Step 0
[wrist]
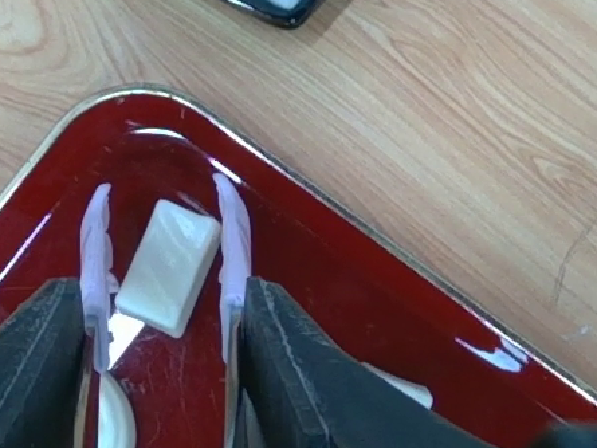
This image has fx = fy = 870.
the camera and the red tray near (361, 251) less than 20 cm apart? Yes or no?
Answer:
No
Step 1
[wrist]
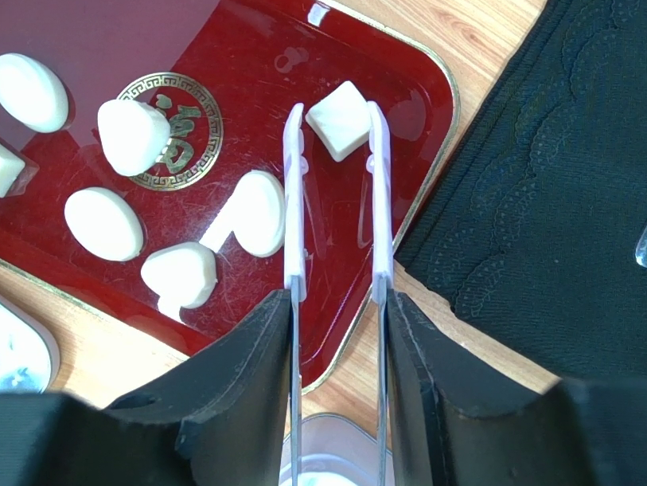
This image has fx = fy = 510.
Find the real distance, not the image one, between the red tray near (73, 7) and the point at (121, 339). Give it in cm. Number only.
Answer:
15.8
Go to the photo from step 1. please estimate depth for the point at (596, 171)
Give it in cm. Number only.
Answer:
22.6
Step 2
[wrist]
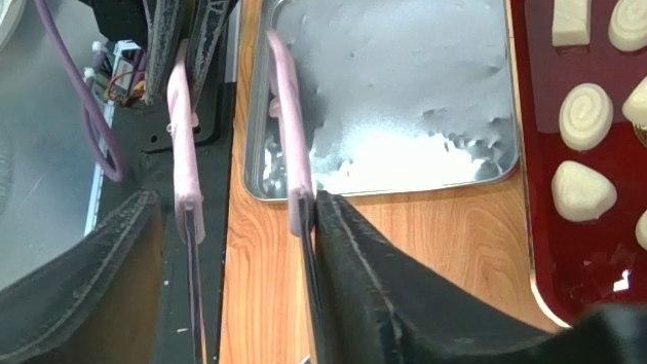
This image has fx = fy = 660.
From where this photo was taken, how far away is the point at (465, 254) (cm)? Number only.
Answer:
40.0
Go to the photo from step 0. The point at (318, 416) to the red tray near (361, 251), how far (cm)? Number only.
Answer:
16.7
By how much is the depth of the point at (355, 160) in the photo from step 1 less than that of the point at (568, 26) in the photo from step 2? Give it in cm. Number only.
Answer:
17.5
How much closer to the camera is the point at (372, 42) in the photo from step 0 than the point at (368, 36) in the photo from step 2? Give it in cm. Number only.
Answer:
21.0
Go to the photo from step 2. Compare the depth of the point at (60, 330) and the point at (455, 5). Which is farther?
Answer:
point at (455, 5)
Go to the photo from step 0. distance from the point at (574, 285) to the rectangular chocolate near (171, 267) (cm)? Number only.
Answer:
11.5
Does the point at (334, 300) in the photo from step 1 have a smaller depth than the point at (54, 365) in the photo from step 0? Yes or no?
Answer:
No
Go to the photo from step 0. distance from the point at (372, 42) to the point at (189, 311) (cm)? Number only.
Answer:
9.9
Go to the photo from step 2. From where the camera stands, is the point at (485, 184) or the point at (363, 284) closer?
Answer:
point at (363, 284)
